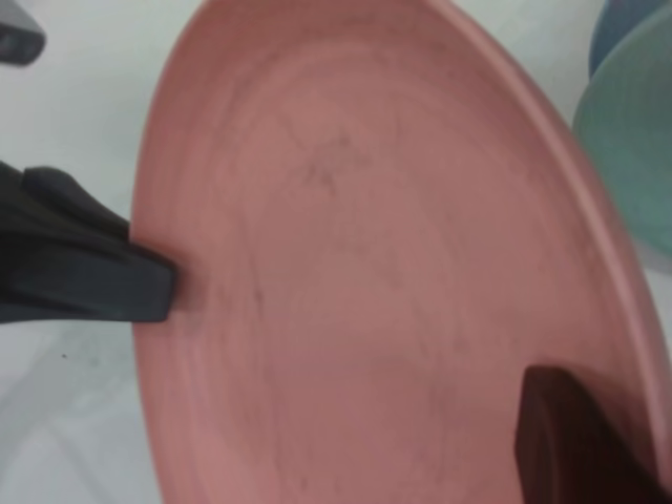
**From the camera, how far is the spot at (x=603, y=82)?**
Approximately 243mm.

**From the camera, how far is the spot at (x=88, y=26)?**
Approximately 737mm.

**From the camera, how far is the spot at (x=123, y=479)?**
Approximately 439mm.

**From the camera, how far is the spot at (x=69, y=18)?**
Approximately 766mm.

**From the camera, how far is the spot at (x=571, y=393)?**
Approximately 113mm.

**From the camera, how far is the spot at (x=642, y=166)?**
Approximately 289mm.

